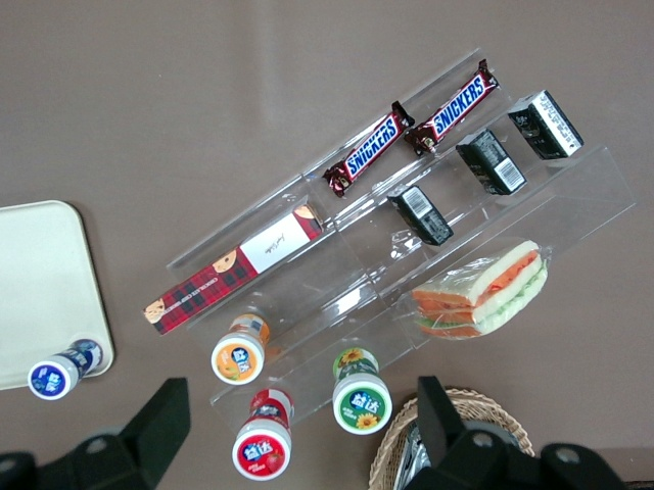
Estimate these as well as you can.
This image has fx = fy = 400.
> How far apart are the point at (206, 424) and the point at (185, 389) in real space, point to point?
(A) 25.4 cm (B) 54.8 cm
B
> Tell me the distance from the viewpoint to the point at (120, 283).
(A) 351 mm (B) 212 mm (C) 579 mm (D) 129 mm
C
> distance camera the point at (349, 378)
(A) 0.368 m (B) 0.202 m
A
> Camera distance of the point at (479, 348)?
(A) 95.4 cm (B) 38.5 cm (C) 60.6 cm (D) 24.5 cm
C
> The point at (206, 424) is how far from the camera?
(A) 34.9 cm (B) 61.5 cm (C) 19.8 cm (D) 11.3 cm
B
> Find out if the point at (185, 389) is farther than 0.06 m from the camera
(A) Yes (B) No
A
